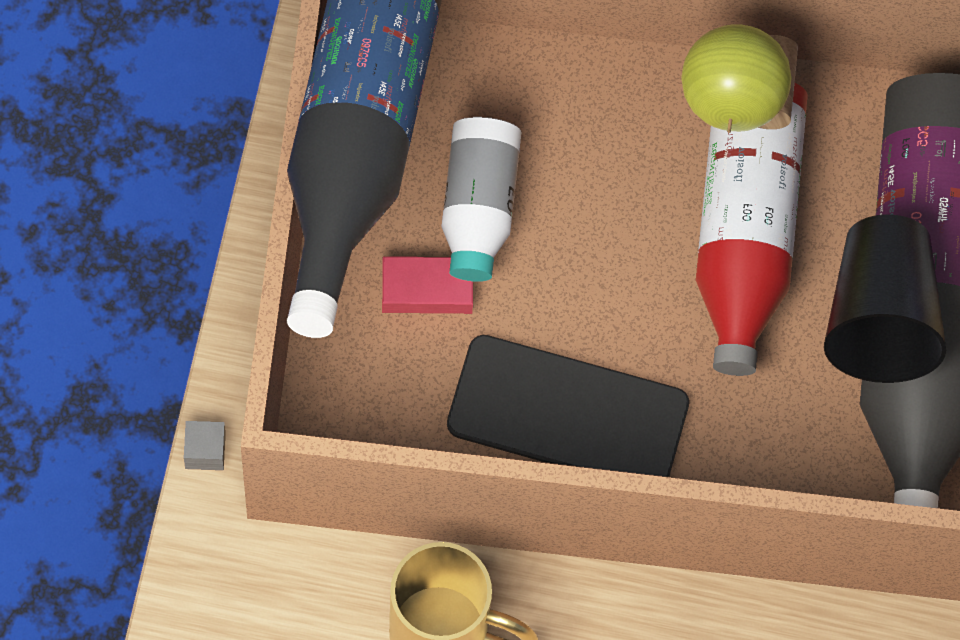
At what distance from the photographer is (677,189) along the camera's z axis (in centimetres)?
293.8

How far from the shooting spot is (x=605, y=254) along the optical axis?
114.98 inches

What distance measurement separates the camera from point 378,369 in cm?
288.8

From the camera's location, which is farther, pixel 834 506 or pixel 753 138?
pixel 753 138

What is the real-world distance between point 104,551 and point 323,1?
109.3cm

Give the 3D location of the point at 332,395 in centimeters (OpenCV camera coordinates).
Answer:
(-10.3, 5.3, 288.1)

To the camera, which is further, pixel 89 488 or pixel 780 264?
pixel 89 488

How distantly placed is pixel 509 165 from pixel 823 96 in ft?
0.810

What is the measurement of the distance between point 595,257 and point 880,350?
0.230m

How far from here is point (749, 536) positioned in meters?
2.758

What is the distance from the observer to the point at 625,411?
287.5 cm

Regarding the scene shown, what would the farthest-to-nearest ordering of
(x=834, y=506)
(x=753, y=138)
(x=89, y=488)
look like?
(x=89, y=488) → (x=753, y=138) → (x=834, y=506)

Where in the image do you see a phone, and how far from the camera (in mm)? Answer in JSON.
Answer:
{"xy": [565, 410], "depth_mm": 2874}

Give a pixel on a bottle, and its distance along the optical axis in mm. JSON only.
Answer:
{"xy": [749, 232], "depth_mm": 2858}

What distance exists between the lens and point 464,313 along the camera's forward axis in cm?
290.2

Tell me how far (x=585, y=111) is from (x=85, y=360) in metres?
1.035

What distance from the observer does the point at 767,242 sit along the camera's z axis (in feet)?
9.380

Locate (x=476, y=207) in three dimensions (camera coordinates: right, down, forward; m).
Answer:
(-0.002, -0.078, 2.862)

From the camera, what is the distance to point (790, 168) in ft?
9.469
